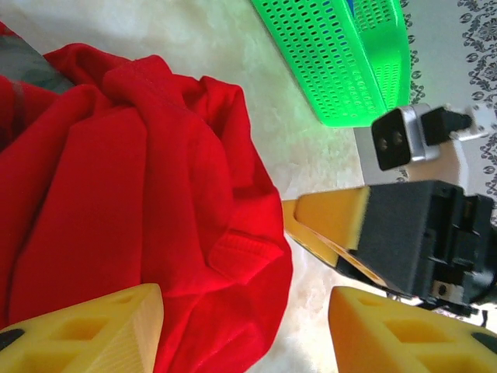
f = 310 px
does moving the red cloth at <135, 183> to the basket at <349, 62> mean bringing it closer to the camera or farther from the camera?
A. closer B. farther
B.
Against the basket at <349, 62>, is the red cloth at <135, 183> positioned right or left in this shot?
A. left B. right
A.
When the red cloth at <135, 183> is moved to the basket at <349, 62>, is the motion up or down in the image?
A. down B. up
B.
